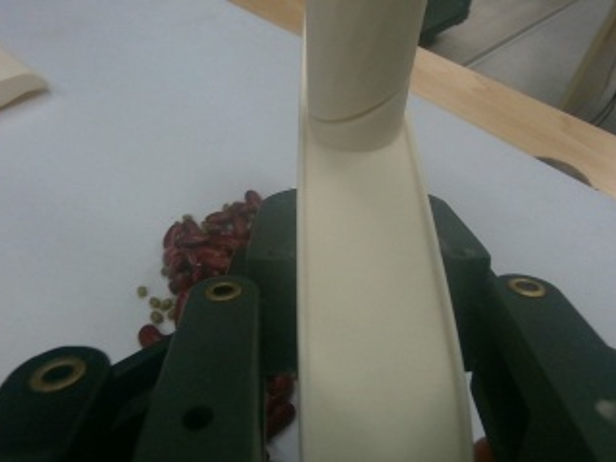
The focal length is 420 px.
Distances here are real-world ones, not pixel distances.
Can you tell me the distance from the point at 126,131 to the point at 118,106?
0.028 metres

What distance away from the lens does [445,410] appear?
0.206 feet

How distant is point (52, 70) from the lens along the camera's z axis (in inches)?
11.77

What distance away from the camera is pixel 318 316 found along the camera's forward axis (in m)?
0.071

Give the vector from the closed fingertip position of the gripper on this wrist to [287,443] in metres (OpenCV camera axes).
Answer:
(-0.019, 0.068, 0.035)

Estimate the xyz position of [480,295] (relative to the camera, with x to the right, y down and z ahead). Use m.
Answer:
(0.033, 0.012, 0.078)

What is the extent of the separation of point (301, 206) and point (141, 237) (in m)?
0.143

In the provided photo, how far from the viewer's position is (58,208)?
0.705 feet

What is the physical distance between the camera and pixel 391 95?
86mm

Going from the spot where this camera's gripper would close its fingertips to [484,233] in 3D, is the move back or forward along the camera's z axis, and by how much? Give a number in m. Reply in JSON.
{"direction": "forward", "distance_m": 0.101}

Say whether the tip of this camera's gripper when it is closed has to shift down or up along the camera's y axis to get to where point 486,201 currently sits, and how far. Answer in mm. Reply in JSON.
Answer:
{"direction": "up", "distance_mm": 23}

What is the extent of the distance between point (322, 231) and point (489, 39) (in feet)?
6.969

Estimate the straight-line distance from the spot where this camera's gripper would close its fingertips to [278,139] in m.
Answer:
0.161

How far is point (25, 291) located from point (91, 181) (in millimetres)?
70

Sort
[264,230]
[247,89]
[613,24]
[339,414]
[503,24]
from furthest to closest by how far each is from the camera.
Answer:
[503,24] > [613,24] > [247,89] > [264,230] > [339,414]

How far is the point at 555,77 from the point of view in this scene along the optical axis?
1646mm

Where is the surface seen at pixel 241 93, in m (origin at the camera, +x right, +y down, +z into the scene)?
(-0.045, -0.095, 0.288)

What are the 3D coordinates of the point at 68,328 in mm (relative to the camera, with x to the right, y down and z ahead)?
(-98, 40, 173)

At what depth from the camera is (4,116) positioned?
26.3cm

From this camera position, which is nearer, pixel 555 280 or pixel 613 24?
pixel 555 280

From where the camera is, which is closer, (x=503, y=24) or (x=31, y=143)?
(x=31, y=143)

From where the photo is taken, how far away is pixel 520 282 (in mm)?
74

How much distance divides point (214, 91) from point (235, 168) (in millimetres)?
82

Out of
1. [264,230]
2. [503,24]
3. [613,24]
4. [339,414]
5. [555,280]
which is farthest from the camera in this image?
[503,24]

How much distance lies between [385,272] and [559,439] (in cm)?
3.6

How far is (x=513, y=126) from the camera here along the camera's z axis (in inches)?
12.10

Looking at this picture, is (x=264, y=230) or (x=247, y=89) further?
(x=247, y=89)
